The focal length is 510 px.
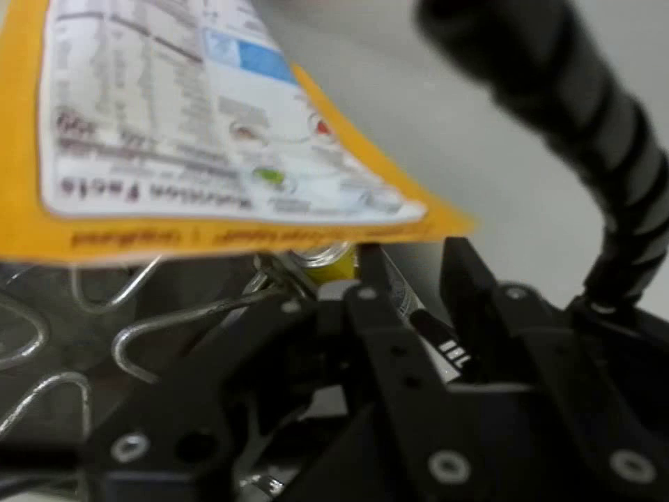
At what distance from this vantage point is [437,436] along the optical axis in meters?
0.078

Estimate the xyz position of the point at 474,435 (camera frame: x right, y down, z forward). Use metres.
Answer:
(0.022, 0.028, 0.079)

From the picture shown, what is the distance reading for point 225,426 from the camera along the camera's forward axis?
91mm

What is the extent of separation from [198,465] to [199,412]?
12 mm

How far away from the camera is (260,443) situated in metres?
0.114

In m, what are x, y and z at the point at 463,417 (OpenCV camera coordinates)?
(0.021, 0.027, 0.081)

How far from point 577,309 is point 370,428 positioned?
0.254 feet

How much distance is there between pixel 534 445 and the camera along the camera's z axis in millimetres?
89

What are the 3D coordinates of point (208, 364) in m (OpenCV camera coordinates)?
(-0.027, 0.024, 0.108)

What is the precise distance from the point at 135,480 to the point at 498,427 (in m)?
0.060

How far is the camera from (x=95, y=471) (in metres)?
0.080

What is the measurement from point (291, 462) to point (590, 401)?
0.206ft

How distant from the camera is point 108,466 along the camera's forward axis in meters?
0.081

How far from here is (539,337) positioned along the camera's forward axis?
10.8 cm

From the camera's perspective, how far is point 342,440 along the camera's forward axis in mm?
84

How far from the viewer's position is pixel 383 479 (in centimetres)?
7.6

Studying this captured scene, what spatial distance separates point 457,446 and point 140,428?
0.054 meters
